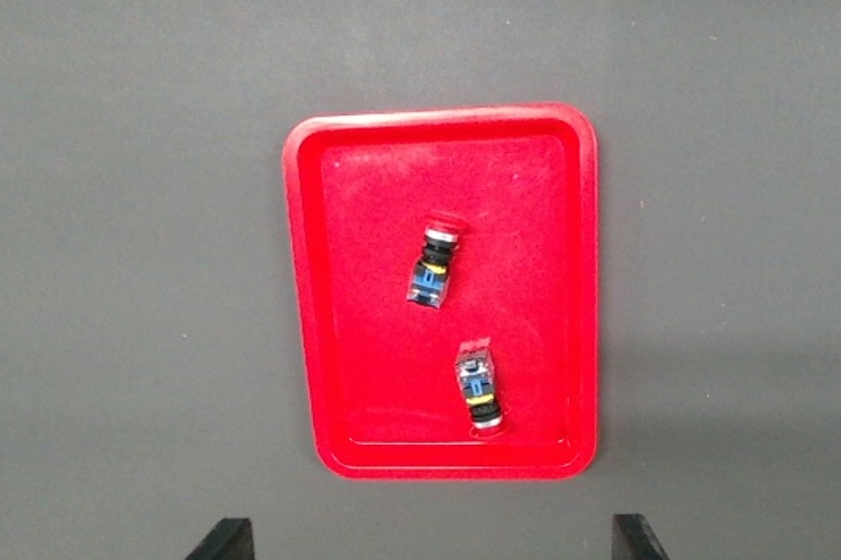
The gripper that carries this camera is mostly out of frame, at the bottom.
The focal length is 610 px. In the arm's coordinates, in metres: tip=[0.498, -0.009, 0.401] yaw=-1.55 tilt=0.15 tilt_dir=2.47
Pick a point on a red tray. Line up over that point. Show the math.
Red tray: at (509, 171)
Going straight down, the gripper lands at: (506, 300)
Gap right in the picture ≈ 0.004 m
Gap up in the picture ≈ 0.115 m
Picture right, in the arm's axes = (cos(yaw), sin(yaw)) = (cos(-1.55), sin(-1.55)) = (0.021, -1.000)
Picture up, in the arm's axes = (-sin(yaw), cos(yaw)) = (1.000, 0.021)
Move = gap right × picture right + gap up × picture up = 0.004 × (0.021, -1.000) + 0.115 × (1.000, 0.021) = (0.115, -0.002) m
New position = tip + move = (0.498, -0.009) + (0.115, -0.002) = (0.613, -0.011) m
Distance to move = √(0.115² + (-0.002)²) = 0.115 m
Lined up before moving (within 0.02 m)? 0.115 ≥ 0.02, so no
